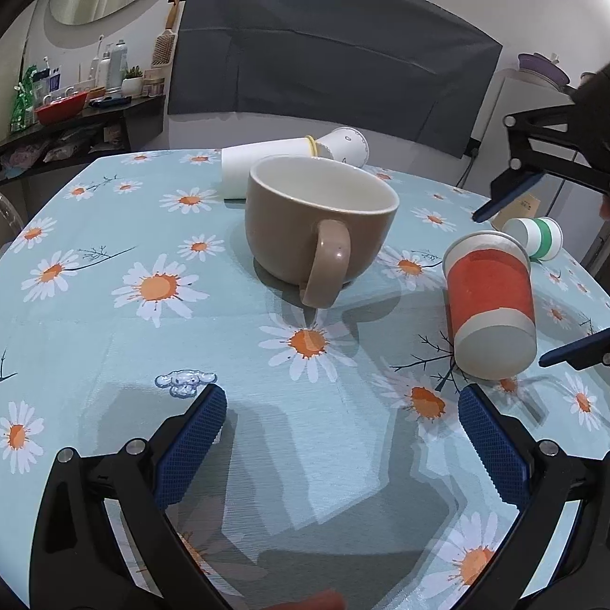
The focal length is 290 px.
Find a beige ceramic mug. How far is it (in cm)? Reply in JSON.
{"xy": [319, 219], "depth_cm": 14.1}
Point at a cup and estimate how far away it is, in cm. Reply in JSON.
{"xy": [486, 265], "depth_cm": 17.3}
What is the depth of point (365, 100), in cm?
82.1
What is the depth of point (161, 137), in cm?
70.8
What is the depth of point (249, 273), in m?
0.192
